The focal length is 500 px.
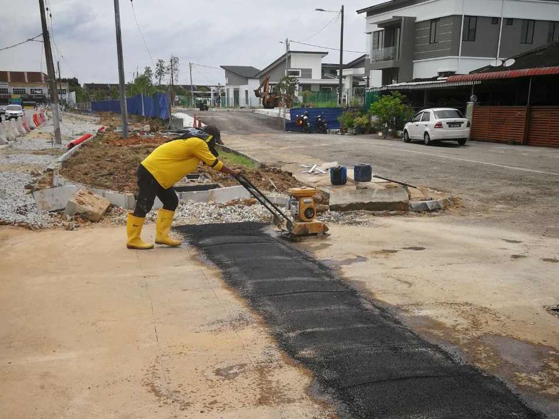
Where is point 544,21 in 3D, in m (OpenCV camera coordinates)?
(19.28, -13.68, 36.25)

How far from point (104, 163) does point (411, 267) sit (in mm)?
9068

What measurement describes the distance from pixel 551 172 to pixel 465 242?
7416mm

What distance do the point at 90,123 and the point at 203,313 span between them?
37540 millimetres

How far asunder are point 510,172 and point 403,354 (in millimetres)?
10598

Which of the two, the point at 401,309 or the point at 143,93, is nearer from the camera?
the point at 401,309

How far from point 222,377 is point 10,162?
1359 centimetres

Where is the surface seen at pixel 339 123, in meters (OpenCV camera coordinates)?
(3.92, -5.67, 32.66)

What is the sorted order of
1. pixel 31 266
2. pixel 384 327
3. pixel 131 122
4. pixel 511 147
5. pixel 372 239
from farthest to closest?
1. pixel 131 122
2. pixel 511 147
3. pixel 372 239
4. pixel 31 266
5. pixel 384 327

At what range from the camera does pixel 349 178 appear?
11.0 metres

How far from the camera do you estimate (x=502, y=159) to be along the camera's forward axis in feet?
51.2

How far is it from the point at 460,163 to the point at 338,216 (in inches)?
289

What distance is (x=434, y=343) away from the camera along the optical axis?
397 cm

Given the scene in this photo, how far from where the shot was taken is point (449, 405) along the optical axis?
10.3ft

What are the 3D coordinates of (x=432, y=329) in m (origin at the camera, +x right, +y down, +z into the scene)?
(1.30, 1.02, 4.25)

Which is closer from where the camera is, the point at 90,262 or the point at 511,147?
the point at 90,262

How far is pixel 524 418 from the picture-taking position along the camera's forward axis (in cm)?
300

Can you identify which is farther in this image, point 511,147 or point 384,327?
point 511,147

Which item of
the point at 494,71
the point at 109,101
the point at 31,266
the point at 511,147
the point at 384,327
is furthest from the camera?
the point at 109,101

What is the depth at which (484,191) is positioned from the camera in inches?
424

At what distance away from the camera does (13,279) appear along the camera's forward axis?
5508 mm

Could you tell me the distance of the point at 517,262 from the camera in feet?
19.9

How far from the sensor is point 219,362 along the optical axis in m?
3.70
